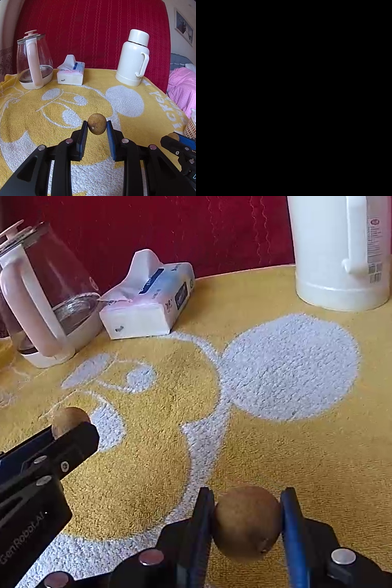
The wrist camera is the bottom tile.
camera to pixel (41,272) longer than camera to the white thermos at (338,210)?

Yes

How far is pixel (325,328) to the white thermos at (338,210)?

12.8 cm

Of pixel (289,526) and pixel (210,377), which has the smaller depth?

Pixel (289,526)

